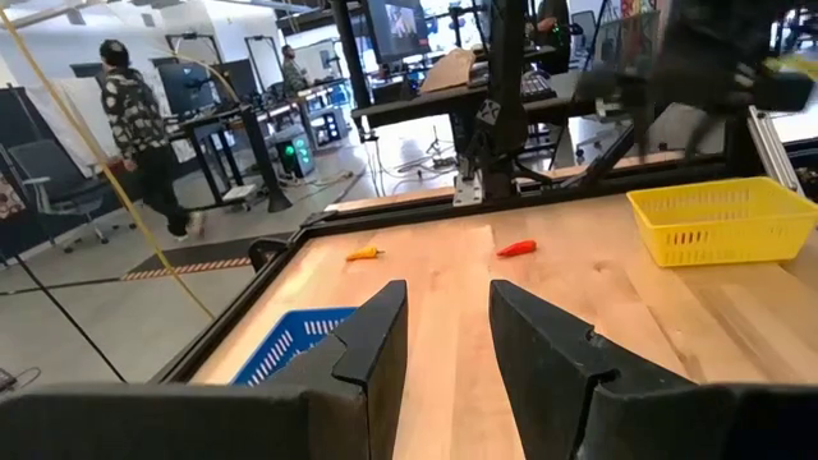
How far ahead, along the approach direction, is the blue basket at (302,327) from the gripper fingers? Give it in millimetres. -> 275 millimetres
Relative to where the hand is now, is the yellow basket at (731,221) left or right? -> right
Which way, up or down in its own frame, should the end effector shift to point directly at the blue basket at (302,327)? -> down
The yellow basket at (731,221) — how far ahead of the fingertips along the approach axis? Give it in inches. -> 11.6 inches
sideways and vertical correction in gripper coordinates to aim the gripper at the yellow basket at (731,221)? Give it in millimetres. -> 309 millimetres to the right and 73 millimetres down
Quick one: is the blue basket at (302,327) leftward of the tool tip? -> yes
